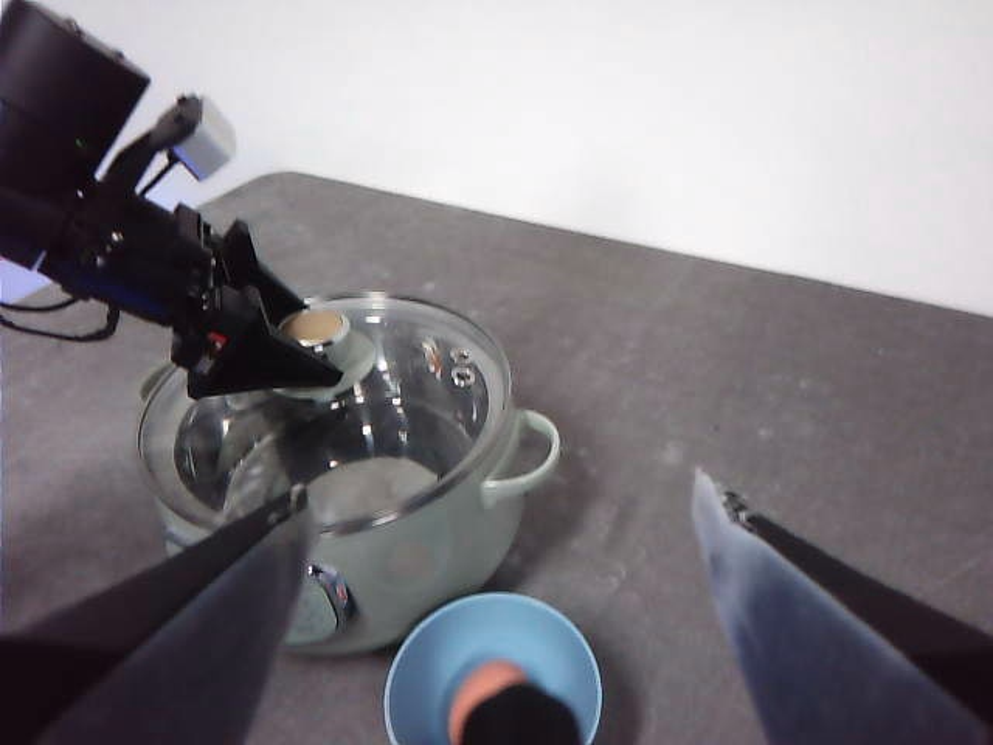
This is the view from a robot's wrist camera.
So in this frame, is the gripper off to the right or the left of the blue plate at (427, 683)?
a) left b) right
b
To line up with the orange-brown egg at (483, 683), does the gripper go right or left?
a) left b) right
a
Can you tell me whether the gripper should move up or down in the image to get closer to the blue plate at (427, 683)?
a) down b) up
a
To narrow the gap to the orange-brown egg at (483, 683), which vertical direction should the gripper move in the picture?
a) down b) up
a
